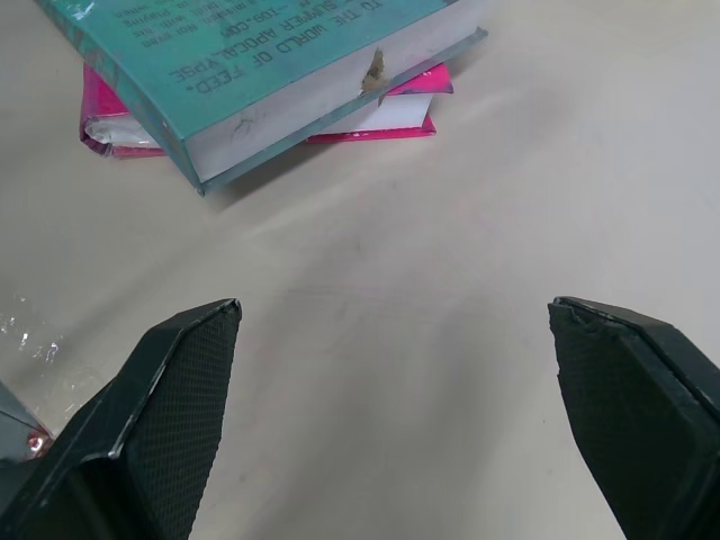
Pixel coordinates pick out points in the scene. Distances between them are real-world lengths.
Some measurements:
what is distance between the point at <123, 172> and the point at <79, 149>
1 in.
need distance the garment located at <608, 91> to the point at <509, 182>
Garment not visible.
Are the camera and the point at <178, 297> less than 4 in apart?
No.
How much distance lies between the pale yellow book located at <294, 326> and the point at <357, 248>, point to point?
Not in the image.
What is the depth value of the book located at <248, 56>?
6 in.
